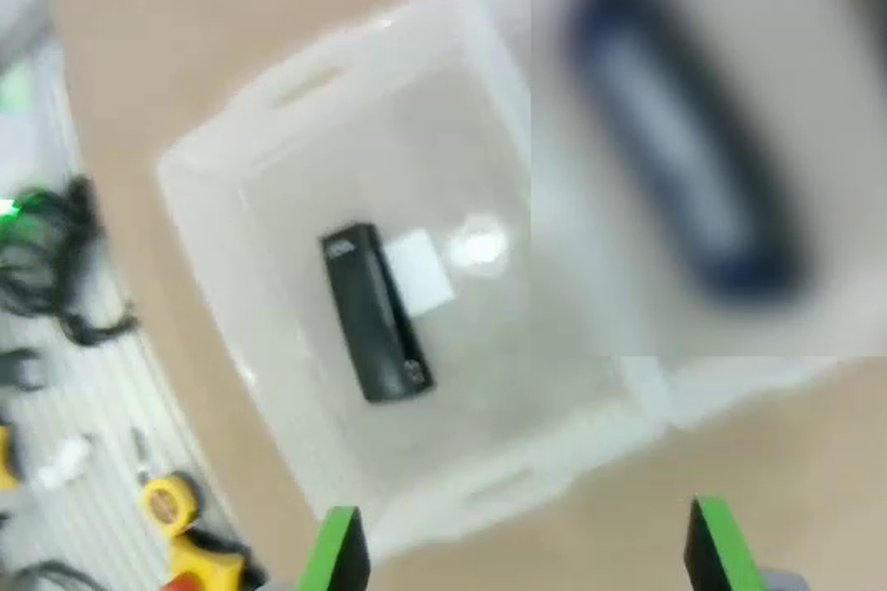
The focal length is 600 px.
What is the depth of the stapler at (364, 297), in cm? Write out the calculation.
Real span ≈ 11.2 cm
Edge pixels: (339, 231), (402, 399)
Apparent span = √((402 − 339)² + (399 − 231)²) = 179 px
Depth = focal length × real span ÷ apparent span = 600 × 11.2 ÷ 179 = 37.5 cm
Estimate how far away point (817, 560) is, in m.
0.41
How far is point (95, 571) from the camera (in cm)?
60.2
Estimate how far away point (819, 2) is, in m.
0.35
